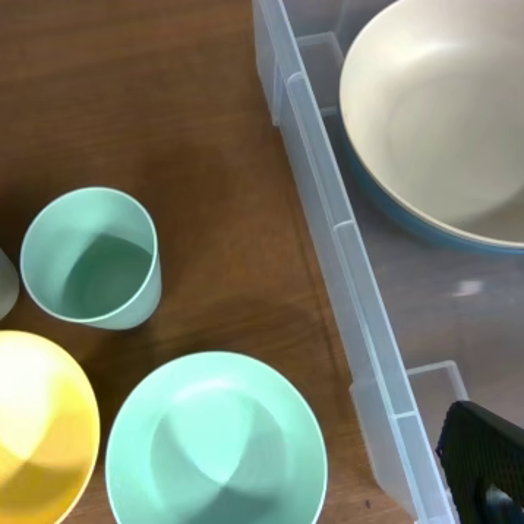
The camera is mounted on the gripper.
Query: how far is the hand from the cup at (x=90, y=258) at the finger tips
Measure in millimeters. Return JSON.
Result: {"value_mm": 253}
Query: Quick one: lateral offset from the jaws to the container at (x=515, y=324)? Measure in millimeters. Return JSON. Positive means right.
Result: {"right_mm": 201}
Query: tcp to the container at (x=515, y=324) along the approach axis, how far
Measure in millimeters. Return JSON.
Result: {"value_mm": 199}
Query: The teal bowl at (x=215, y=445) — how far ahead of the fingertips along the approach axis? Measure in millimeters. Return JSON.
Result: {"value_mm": 149}
